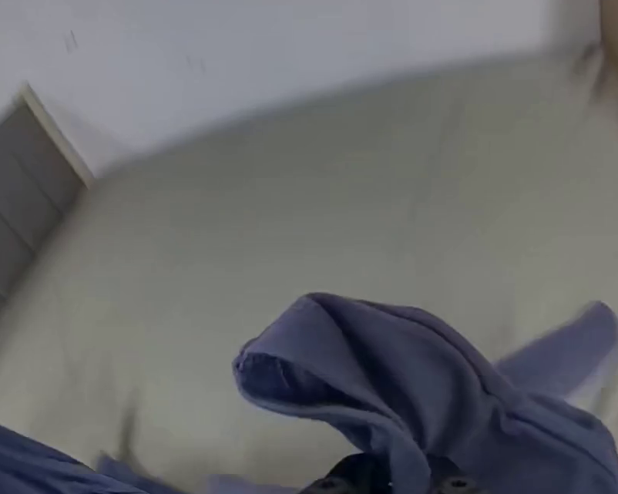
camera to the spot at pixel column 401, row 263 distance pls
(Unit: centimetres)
I'd say 51.2 centimetres.
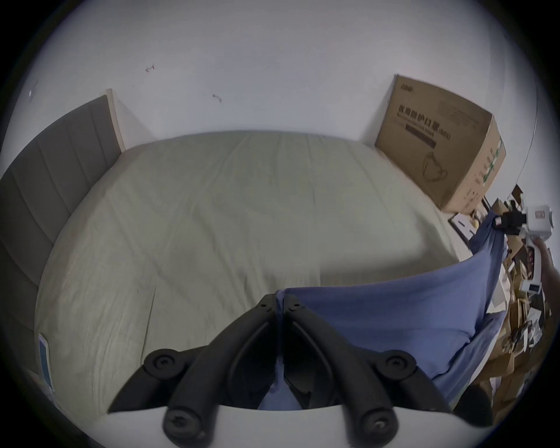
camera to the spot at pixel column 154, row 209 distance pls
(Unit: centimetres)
I'd say 31.8 centimetres.
